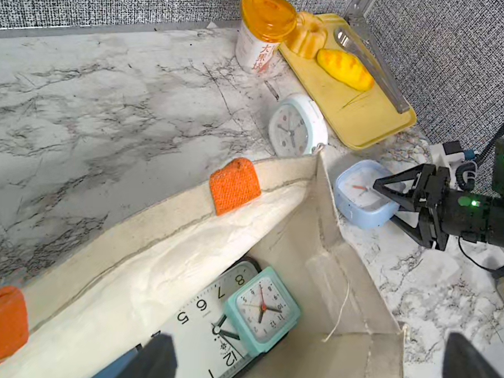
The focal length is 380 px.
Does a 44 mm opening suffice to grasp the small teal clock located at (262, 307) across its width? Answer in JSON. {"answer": false}
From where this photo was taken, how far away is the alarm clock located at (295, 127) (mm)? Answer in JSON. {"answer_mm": 536}
